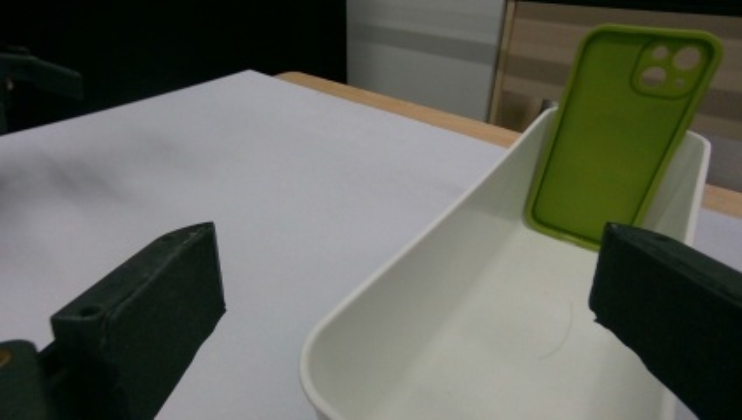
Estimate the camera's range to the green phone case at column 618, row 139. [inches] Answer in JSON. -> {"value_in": 10.3}
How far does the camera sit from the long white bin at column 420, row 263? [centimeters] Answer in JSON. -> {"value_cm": 17.4}
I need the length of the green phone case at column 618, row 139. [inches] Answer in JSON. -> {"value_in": 6.0}
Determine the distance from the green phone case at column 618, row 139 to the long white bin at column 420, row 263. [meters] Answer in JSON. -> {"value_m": 0.189}
